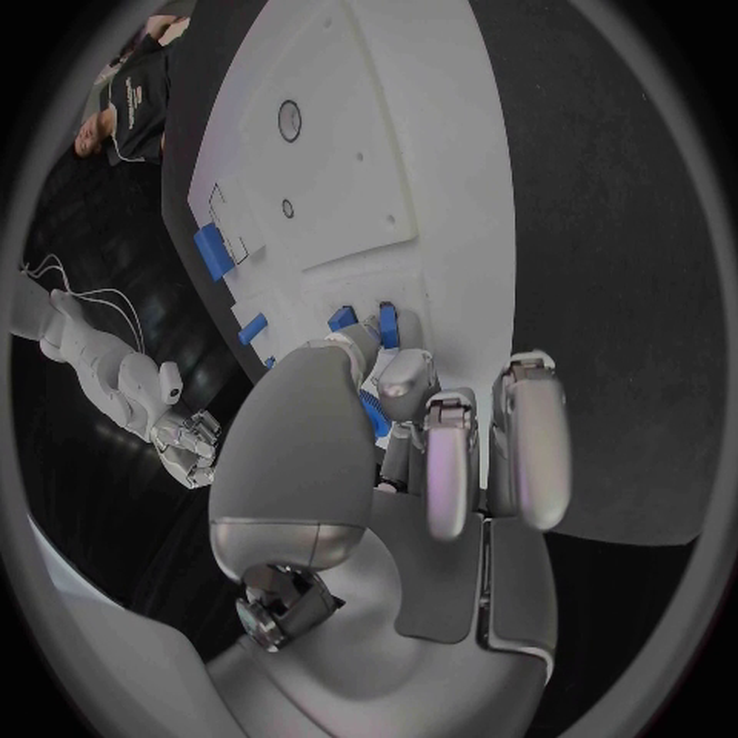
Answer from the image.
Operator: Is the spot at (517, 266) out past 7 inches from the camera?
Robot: No.
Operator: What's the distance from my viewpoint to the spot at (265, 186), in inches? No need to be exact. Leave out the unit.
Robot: 5
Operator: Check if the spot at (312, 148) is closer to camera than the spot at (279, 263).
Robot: Yes.
